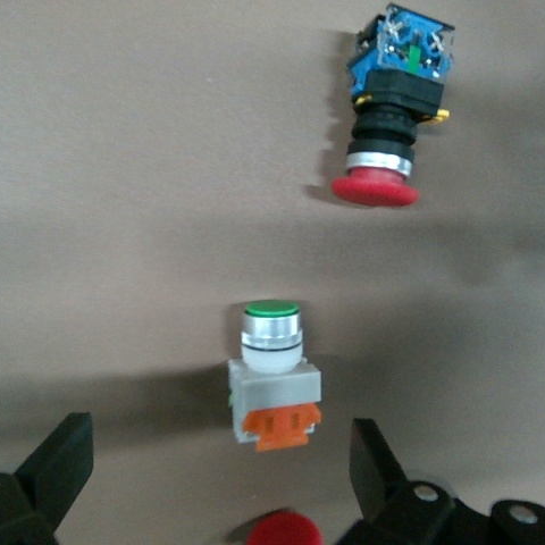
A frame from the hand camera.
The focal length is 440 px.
distance camera to the orange block at (281, 427): 19.3 centimeters
the orange block at (281, 427) horizontal side vs hand: Right
